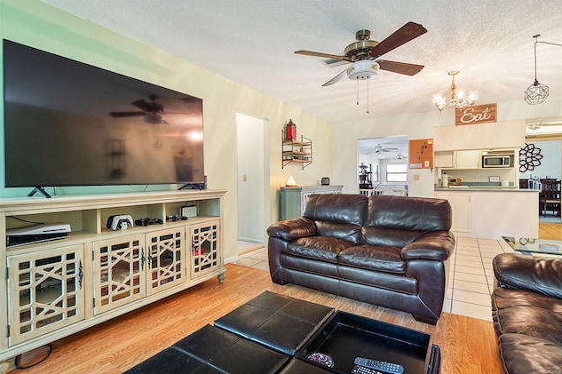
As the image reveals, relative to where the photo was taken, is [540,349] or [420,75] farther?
[420,75]

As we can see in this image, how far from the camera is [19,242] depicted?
1.69 m

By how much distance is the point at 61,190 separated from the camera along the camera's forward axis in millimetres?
2159

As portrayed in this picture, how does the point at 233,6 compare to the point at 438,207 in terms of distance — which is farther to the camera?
the point at 438,207

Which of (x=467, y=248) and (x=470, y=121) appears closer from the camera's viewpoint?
(x=467, y=248)

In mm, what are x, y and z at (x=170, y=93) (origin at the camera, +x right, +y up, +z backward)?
(-1092, 925, -2740)

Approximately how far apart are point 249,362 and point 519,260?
180 cm

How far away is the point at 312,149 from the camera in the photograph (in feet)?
19.1

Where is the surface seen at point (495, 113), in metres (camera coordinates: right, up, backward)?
(3.87, 1.33, -4.97)

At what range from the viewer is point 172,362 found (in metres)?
1.11

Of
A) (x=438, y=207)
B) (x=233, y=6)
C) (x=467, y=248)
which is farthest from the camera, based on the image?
(x=467, y=248)

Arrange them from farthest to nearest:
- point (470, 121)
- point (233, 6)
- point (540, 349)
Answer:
point (470, 121), point (233, 6), point (540, 349)

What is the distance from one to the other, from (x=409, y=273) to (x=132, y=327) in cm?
222

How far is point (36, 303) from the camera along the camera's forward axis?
169 cm

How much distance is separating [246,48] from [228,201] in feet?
6.29

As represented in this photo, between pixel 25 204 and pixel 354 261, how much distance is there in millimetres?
2371

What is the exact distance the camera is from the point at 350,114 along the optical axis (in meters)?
5.74

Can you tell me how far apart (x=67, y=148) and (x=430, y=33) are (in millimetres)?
3223

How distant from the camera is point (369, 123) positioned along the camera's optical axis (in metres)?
6.19

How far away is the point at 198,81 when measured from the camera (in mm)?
3320

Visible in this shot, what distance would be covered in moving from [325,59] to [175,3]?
1590 millimetres

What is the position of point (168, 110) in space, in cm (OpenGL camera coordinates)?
(-111, 75, -271)

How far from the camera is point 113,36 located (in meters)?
2.51
